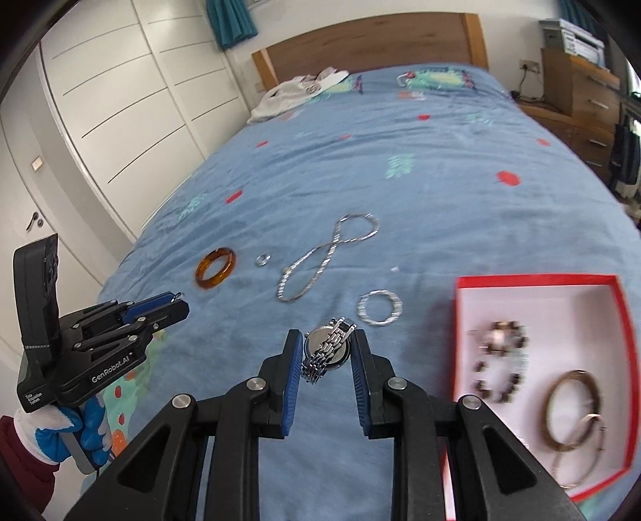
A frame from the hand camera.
Report the depth value at pixel (306, 140). [cm] 63.0
Say the depth of pixel (314, 172). [cm] 46.2
Estimate depth: pixel (381, 230). [cm] 30.5
For this photo, is pixel (421, 205) or pixel (485, 342) closer to the camera? pixel (485, 342)
What's the straight distance from pixel (306, 140) over to pixel (300, 65) (cm)? 122.7
Can you tell if pixel (300, 65) is closer to the camera than pixel (145, 373)? Return a boolean. False
